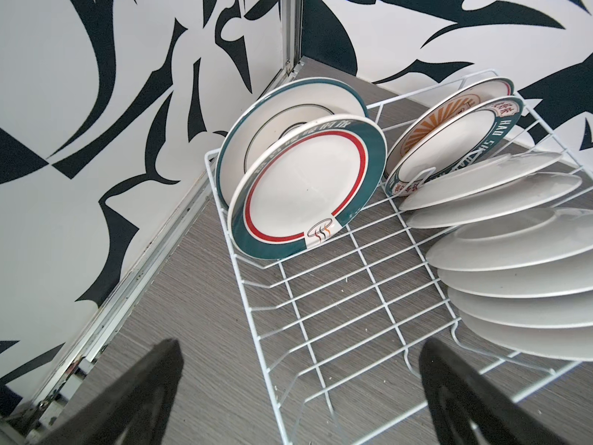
farther of the teal-rimmed plate located at 302,193 and the spot at pixel 533,79: The spot at pixel 533,79
farther-by the spot at pixel 104,110 vs the spot at pixel 581,250: 4.5 cm
depth at the spot at pixel 556,427: 30.6 cm
the spot at pixel 277,327 distance from lens: 33.4 cm
